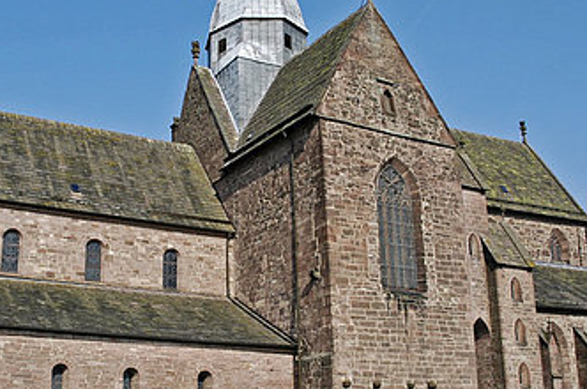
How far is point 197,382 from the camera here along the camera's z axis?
25.3 metres

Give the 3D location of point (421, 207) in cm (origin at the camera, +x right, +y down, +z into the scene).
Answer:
(461, 48, 2967)

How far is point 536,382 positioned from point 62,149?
2086 cm

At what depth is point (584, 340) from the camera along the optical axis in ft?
118

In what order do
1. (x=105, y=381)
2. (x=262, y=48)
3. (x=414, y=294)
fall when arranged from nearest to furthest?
(x=105, y=381) → (x=414, y=294) → (x=262, y=48)

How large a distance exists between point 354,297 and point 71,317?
9182 millimetres

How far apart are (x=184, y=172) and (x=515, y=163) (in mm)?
20041

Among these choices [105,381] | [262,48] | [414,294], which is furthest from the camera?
[262,48]

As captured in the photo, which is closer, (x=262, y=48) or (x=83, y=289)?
(x=83, y=289)

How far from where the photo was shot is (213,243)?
103ft

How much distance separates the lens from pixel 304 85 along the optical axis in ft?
101

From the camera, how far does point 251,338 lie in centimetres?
2678

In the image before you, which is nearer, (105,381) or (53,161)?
(105,381)

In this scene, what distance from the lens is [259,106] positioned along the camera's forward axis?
114 ft

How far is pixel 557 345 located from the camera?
35405 mm

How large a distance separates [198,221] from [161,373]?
7.83m

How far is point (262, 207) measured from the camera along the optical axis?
99.5 feet

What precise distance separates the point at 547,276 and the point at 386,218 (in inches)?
552

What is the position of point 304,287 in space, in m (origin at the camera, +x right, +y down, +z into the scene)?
(0.37, 3.15, 27.33)

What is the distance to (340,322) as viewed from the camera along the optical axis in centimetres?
2606

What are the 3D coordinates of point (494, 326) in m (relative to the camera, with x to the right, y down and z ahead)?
(7.75, 5.13, 32.08)

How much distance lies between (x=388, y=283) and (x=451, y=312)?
111 inches

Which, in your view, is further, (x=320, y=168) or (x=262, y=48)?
(x=262, y=48)
